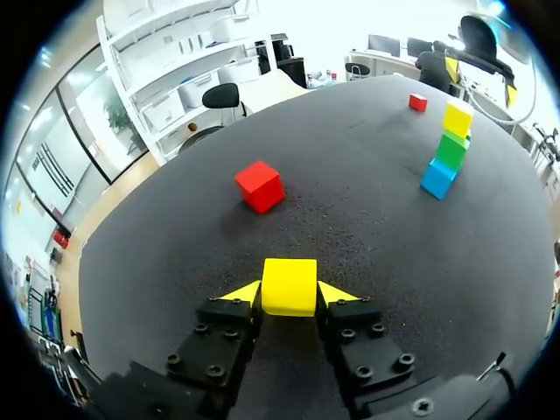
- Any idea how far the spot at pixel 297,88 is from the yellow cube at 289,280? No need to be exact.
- 151 centimetres.
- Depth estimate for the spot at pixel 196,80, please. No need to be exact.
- 88 centimetres.
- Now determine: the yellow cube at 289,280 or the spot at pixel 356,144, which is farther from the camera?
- The spot at pixel 356,144.
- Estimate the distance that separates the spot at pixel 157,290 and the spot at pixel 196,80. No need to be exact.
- 133 centimetres.
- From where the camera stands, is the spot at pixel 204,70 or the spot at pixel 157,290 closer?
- The spot at pixel 157,290.
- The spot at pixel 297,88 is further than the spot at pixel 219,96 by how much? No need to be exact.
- 44 centimetres.
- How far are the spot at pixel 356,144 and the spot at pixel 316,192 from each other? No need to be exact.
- 10 centimetres.
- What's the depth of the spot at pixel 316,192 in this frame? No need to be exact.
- 17 centimetres.
